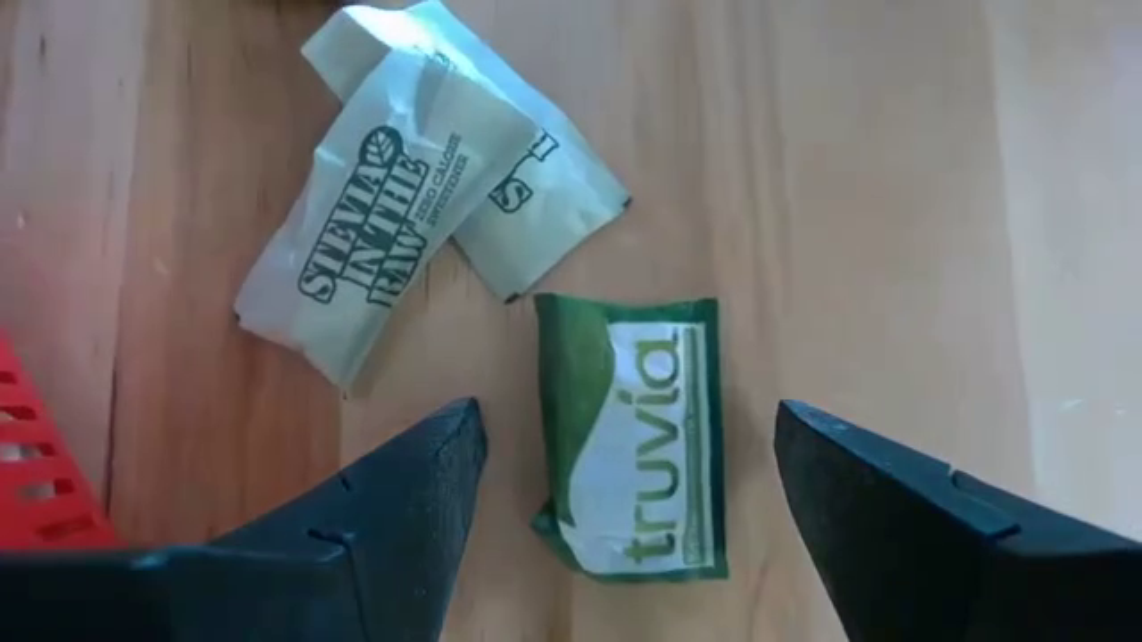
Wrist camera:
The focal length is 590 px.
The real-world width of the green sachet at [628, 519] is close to 3.3 centimetres.
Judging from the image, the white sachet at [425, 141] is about 6.1 centimetres long.
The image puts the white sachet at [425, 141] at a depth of 10.7 centimetres.
